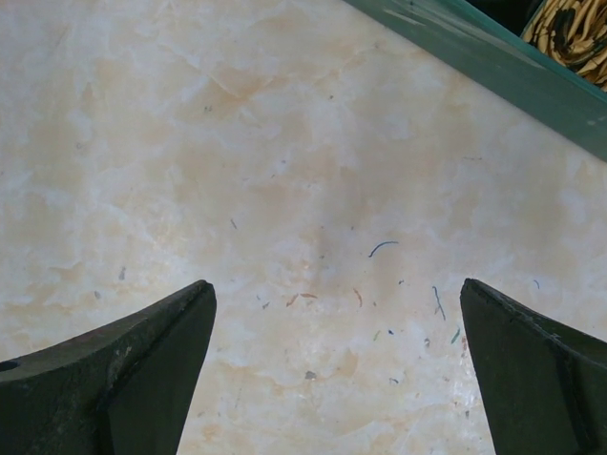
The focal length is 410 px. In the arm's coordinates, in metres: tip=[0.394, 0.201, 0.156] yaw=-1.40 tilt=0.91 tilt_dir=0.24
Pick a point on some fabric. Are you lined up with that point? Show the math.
Fabric: at (594, 33)
Where the gripper would land, going straight down: (357, 269)
Error right in the picture ≈ 0.129 m
Error up in the picture ≈ 0.130 m
Picture right, in the arm's axes = (cos(yaw), sin(yaw)) = (cos(-1.40), sin(-1.40)) = (0.170, -0.985)
Picture up, in the arm's axes = (-sin(yaw), cos(yaw)) = (0.985, 0.170)
Move = error right × picture right + error up × picture up = 0.129 × (0.170, -0.985) + 0.130 × (0.985, 0.170) = (0.150, -0.105) m
Target = tip + move = (0.394, 0.201) + (0.150, -0.105) = (0.544, 0.096) m
Length of the move = √(0.150² + (-0.105)²) = 0.183 m
Lined up (within 0.02 m)? 0.183 ≥ 0.02, so no
